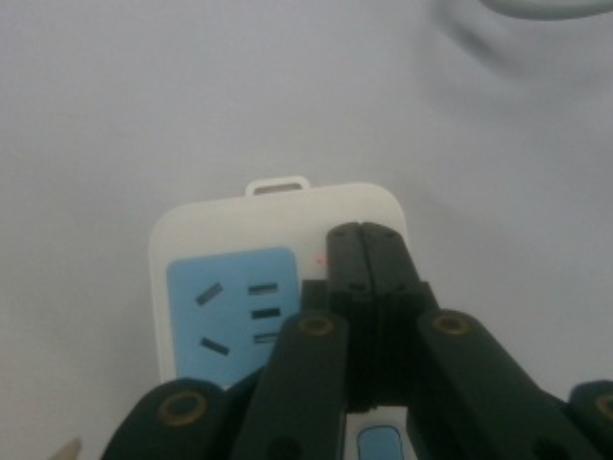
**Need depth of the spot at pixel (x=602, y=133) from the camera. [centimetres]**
Depth: 15 cm.

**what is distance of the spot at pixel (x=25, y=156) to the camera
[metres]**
It's about 0.15 m away.

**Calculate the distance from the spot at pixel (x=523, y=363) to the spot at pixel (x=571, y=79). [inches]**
Just about 4 in.

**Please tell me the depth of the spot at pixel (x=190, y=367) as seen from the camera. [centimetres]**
It's 11 cm away.

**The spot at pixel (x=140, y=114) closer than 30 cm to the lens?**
Yes

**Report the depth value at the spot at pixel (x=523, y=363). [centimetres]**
Roughly 14 cm from the viewpoint.

